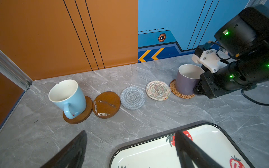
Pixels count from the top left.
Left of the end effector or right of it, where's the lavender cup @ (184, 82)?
Right, that's it.
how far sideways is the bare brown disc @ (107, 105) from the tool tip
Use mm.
Approximately 91 millimetres to the left.
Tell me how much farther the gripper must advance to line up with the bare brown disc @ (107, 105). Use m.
Approx. 0.232 metres.
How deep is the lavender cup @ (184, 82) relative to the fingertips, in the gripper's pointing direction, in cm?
24.5 centimetres forward.
